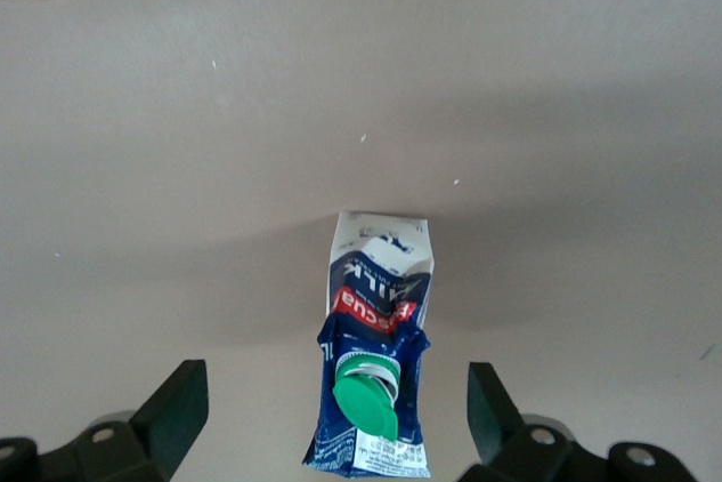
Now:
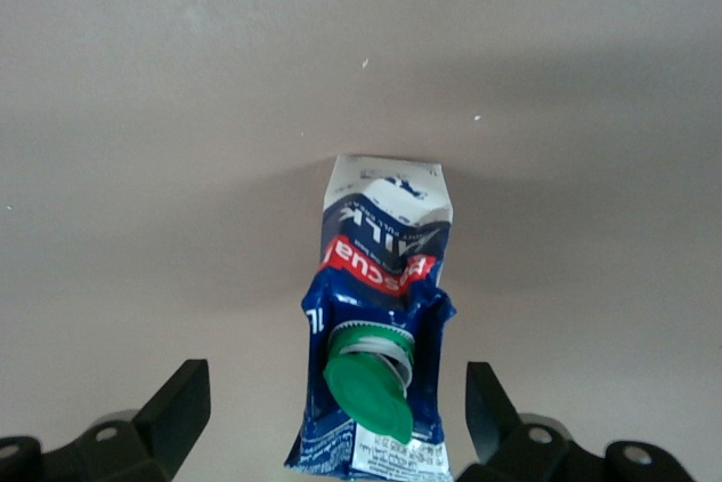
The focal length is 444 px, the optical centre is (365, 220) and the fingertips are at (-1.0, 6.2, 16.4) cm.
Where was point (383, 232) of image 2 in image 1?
[377, 282]
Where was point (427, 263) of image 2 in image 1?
[409, 307]
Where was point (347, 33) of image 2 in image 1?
[349, 114]
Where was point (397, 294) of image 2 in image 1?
[387, 331]
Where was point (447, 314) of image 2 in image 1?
[424, 346]
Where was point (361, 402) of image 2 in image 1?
[360, 413]
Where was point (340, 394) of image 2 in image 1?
[345, 407]
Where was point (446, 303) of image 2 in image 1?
[423, 338]
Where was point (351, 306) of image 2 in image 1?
[353, 341]
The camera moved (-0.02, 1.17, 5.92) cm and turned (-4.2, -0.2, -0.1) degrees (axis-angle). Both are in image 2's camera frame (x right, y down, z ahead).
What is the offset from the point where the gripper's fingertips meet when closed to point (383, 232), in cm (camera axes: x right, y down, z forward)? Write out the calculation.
Same point in image 1: (377, 282)
Lens distortion: small
With the camera's turn undone = (377, 282) rotated by (4.2, 0.2, 0.1) degrees = (378, 249)
Parallax in y = 249 - 232 = 17 px
Pixels from centre = 249 - 220 = 29 px
Depth = (focal length * move down - pixels from centre * move ahead) / parallax = (444 * 1.17 - 29 * 5.92) / 17 = (519.48 - 171.68) / 17 = 347.8 / 17 = 20.5 cm
Right of the camera = (x - centre x) * depth / focal length = (383 - 365) * 20.5 / 444 = 0.8 cm
Down from the camera = (y - centre y) * depth / focal length = (232 - 220) * 20.5 / 444 = 0.6 cm
Offset = (right, down, depth) - fingertips = (0.8, 0.6, 20.5) - (-1.0, 6.2, 16.4) = (1.8, -5.6, 4.1) cm
Between the fingers? no
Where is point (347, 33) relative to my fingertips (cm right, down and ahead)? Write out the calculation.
Same point in image 1: (349, 114)
Lens distortion: small
With the camera's turn undone = (349, 114) rotated by (4.2, 0.2, 0.1) degrees = (350, 79)
Parallax in y = 79 - 33 = 46 px
Pixels from centre = 79 - 220 = -141 px
Depth = (focal length * move down - pixels from centre * move ahead) / parallax = (444 * 1.17 - (-141) * 5.92) / 46 = (519.48 - (-834.72)) / 46 = 1354.2 / 46 = 29.4 cm
Right of the camera = (x - centre x) * depth / focal length = (347 - 365) * 29.4 / 444 = -1.2 cm
Down from the camera = (y - centre y) * depth / focal length = (33 - 220) * 29.4 / 444 = -12.4 cm
Offset = (right, down, depth) - fingertips = (-1.2, -12.4, 29.4) - (-1.0, 6.2, 16.4) = (-0.2, -18.6, 13.0) cm
Between the fingers? no
